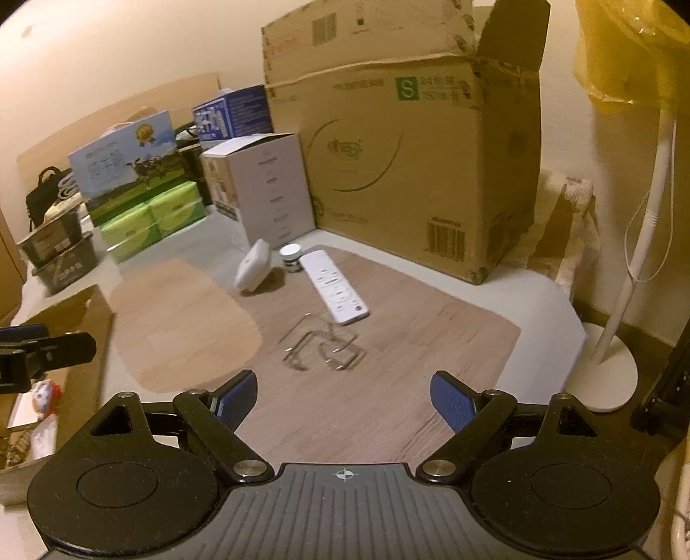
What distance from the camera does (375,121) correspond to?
1.168 feet

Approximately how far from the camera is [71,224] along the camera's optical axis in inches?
22.26

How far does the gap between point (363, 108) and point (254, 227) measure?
253 millimetres

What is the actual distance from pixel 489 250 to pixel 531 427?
1.115 ft

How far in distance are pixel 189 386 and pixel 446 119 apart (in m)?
0.400

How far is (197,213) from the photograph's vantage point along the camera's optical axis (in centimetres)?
71.4

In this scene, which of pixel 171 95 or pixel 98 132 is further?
pixel 171 95

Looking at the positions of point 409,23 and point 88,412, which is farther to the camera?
point 88,412

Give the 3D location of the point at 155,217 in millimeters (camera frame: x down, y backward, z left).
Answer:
(-188, -643, 438)

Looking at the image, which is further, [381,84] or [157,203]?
[157,203]

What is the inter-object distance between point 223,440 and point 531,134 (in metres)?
0.520

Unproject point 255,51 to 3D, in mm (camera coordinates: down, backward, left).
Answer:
(-1280, -1265, 462)

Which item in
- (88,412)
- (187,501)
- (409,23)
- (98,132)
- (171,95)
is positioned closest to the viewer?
(187,501)

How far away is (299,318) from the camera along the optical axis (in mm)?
387

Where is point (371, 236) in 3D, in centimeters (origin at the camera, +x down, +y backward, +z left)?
(-9.3, -48.4, -4.2)

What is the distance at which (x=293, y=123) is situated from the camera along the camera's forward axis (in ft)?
1.545

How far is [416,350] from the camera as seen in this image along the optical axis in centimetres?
32.1

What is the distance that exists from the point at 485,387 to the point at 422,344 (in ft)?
0.270

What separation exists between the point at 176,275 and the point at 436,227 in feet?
1.444

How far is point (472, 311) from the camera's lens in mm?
351

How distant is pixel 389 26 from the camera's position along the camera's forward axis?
0.865ft

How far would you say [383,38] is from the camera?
27.8 cm

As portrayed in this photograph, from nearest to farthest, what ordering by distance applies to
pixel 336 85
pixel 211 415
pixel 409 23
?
pixel 211 415 < pixel 409 23 < pixel 336 85
